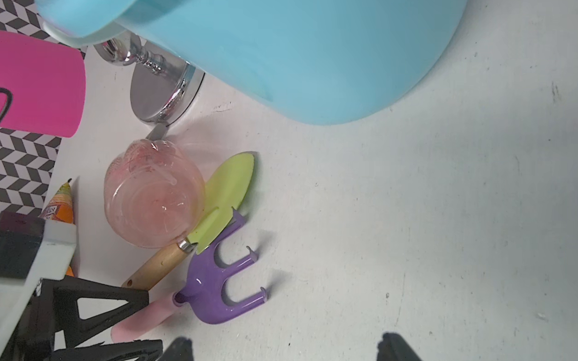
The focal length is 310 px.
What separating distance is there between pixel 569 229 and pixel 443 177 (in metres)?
0.06

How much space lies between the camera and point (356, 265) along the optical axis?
0.691 ft

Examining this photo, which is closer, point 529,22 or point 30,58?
point 529,22

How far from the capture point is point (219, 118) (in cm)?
31.9

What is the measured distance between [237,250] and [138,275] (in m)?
0.11

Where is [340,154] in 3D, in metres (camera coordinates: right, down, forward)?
(0.038, -0.019, 0.235)

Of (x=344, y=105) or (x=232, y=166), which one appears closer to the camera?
(x=344, y=105)

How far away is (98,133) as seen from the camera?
0.48m

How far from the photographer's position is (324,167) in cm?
23.9

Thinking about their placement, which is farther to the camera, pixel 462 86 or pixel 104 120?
pixel 104 120

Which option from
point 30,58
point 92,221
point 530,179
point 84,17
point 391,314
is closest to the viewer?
point 84,17

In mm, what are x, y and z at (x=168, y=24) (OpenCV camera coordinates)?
(-44, -54, 109)

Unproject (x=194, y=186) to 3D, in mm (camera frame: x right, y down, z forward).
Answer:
(-84, 6, 270)

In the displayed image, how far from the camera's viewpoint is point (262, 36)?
123 mm

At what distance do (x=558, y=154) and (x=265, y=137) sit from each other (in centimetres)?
19.4

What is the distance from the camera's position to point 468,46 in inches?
8.03

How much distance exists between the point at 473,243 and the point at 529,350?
50mm

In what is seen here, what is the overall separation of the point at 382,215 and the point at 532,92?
103mm

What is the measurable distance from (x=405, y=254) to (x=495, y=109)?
3.73 inches

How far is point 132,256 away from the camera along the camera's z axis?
1.144ft

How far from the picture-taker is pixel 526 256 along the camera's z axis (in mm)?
167

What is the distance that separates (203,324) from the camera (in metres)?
0.27

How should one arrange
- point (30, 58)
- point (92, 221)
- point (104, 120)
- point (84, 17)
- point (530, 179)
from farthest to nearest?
1. point (104, 120)
2. point (92, 221)
3. point (30, 58)
4. point (530, 179)
5. point (84, 17)
